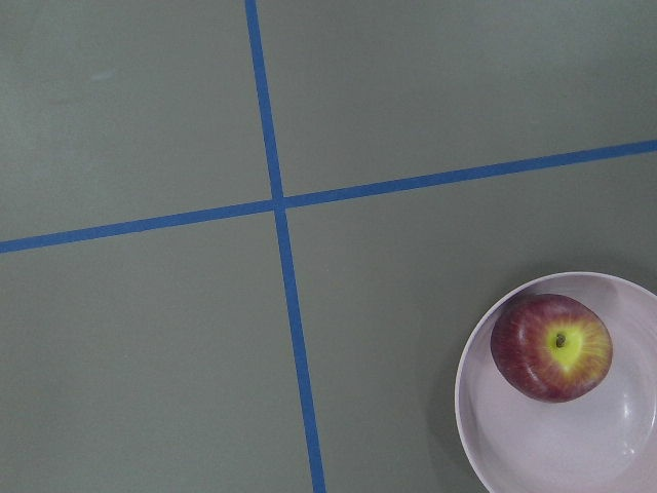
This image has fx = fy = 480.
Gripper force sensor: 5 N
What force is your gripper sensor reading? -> 5 N
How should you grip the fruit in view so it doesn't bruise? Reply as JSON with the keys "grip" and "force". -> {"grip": "close evenly around opposite sides at its widest part", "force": "gentle"}
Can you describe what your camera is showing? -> A red apple with a yellow patch around its stem sits in a pale pinkish-white dish on a grey surface marked with crossing blue lines.
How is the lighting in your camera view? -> Rather dim, but clear enough
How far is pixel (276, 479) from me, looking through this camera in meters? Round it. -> I'd say 0.39 m.
